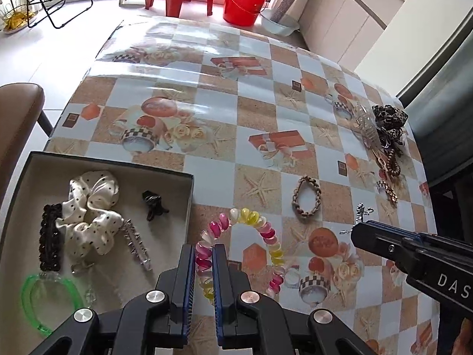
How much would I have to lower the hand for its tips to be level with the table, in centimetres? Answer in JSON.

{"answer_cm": 13.1}

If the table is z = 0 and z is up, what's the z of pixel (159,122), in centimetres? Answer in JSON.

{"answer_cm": 0.0}

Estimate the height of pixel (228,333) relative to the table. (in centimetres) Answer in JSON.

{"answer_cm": 19.0}

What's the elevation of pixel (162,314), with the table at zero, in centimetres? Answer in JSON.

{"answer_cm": 18.2}

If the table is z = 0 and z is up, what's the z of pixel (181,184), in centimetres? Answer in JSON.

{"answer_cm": 1.7}

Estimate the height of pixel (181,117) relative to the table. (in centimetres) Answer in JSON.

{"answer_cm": 0.0}

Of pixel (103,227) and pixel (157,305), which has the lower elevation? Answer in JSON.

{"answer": "pixel (103,227)"}

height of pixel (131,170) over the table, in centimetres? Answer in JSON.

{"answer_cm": 2.5}

